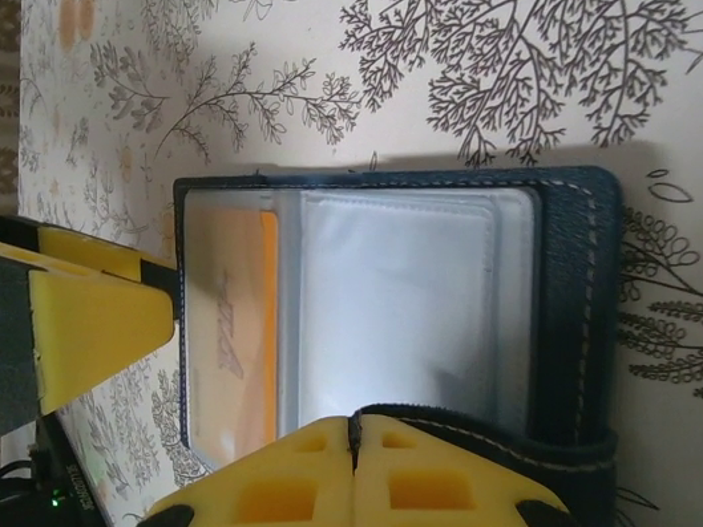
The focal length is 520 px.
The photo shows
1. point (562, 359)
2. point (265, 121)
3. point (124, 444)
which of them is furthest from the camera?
point (124, 444)

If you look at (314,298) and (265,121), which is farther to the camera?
(265,121)

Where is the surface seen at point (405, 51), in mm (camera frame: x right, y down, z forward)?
(12, -48, 116)

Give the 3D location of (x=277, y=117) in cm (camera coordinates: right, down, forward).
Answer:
(-2.2, -4.4, 15.5)

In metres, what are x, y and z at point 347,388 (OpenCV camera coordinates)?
(-0.001, 0.030, 0.126)

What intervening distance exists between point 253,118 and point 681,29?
0.395ft

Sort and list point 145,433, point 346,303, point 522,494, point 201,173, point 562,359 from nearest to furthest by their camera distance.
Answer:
point 522,494
point 562,359
point 346,303
point 201,173
point 145,433

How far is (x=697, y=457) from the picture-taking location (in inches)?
3.14

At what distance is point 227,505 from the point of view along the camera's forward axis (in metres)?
0.064

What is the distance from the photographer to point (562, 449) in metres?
0.083

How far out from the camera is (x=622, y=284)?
0.086 metres

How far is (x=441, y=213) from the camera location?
0.336 ft

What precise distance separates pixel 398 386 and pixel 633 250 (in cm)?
5.5

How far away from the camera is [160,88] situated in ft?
0.713

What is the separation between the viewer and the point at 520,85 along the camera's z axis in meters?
0.096

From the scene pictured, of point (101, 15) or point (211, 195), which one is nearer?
point (211, 195)

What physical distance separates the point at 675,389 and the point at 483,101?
6.1cm

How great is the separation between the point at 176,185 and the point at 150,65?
0.234 feet

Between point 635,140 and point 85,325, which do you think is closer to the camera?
point 635,140

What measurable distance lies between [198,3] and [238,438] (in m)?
0.155

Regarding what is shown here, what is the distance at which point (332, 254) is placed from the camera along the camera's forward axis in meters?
0.126

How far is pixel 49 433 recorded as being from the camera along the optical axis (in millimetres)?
384
